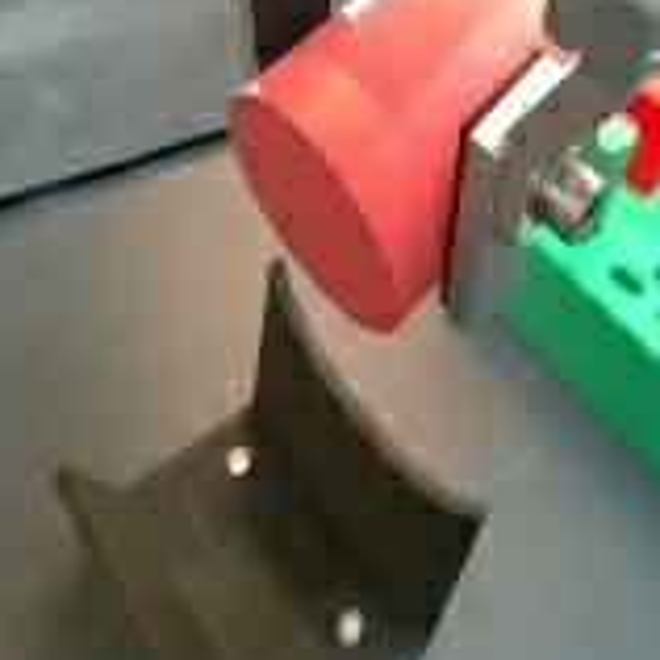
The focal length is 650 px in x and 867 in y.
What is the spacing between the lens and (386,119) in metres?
0.124

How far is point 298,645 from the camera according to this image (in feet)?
0.863

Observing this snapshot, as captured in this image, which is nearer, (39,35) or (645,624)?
(645,624)

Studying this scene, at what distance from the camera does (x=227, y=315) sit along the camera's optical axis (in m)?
0.370

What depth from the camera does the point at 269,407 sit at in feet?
1.036

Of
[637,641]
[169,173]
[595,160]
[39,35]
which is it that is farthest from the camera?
[169,173]

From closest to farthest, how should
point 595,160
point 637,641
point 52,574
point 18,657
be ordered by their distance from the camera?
point 18,657, point 52,574, point 637,641, point 595,160

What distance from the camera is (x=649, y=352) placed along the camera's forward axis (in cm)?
34.7

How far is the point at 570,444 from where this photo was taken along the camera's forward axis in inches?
14.35

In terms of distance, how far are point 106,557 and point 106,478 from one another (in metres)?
0.066

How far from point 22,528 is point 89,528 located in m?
0.055

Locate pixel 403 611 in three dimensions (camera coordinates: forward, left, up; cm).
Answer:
(27.8, -3.1, -9.0)

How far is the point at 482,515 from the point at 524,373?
6.83 inches

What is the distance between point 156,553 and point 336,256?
0.170m

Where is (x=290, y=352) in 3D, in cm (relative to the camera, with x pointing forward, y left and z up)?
(28.9, 1.7, -0.8)

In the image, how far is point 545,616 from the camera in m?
0.300

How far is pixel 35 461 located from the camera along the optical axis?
294 mm

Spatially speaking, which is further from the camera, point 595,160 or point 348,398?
point 595,160

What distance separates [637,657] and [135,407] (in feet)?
0.829

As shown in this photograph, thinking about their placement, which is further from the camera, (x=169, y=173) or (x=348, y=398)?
(x=169, y=173)

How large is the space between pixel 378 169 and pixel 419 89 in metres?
0.016

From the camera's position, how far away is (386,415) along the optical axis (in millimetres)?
350

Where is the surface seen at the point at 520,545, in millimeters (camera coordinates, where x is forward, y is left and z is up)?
(320, -94, -80)
